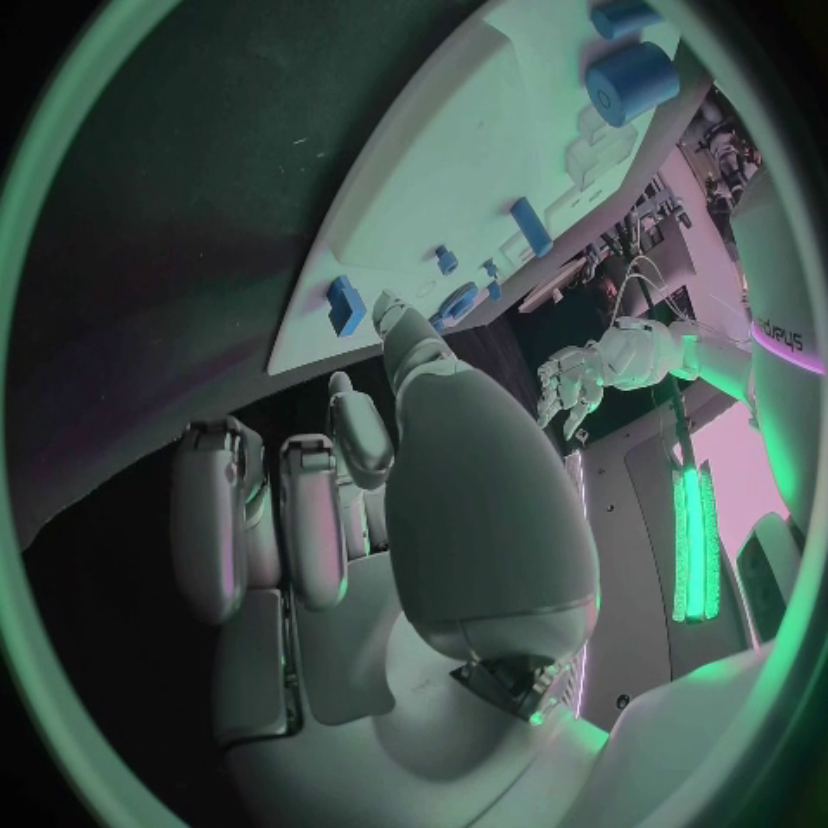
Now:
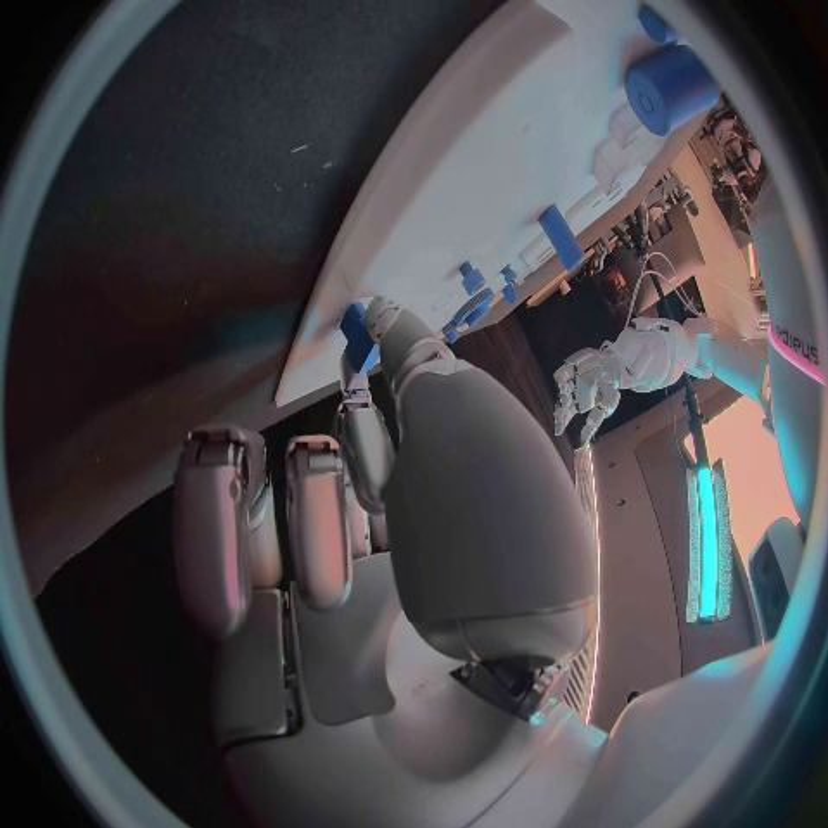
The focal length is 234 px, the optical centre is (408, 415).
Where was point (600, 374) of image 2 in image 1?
[584, 371]
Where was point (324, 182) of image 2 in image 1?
[317, 168]
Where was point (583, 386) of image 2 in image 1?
[567, 382]
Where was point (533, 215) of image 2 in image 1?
[503, 205]
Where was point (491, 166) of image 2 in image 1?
[453, 157]
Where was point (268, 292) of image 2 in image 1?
[268, 258]
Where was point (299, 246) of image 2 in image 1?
[296, 220]
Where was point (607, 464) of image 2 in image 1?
[597, 470]
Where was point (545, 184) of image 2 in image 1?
[511, 175]
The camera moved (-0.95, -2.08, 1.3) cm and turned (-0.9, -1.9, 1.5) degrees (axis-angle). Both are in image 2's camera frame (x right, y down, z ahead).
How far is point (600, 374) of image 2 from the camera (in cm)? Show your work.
Match in image 1: (584, 371)
Lens distortion: too large to triangulate
Estimated depth ≈ 32.0 cm
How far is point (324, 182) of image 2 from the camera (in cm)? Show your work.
Match in image 1: (317, 168)
Lens distortion: too large to triangulate
Estimated depth ≈ 5.7 cm
